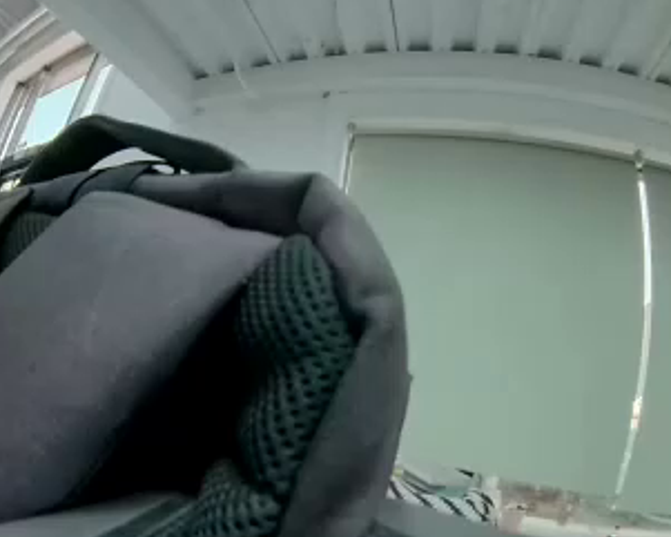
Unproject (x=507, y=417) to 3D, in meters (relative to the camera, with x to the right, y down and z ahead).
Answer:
(0.873, 0.694, 1.536)

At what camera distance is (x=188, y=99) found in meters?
2.111

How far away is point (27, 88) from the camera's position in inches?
156.89

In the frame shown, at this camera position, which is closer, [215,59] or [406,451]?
[406,451]

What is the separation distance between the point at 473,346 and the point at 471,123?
3.871 ft

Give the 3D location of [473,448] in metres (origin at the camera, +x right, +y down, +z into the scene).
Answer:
(0.722, 0.856, 1.525)

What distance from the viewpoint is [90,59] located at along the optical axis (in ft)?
11.701

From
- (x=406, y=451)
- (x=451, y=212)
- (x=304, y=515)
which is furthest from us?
(x=451, y=212)

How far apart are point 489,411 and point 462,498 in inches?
21.63

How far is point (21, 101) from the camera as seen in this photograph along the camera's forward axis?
3.898 meters

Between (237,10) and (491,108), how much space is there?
1.466 m

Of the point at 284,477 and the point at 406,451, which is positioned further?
the point at 406,451

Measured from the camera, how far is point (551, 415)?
4.903 ft

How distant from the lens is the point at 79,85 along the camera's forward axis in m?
3.358

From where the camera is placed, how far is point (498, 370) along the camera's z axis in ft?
5.272

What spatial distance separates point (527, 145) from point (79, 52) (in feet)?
18.876

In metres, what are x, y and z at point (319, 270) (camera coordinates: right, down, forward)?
(-0.004, 0.001, 0.098)

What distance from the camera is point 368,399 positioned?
0.083 metres

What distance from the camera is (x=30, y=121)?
362.6 cm

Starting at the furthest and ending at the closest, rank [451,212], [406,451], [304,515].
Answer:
[451,212]
[406,451]
[304,515]

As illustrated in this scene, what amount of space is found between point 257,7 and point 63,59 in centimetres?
472.2

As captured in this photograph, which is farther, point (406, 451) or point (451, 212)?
point (451, 212)

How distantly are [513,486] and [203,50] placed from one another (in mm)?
3043
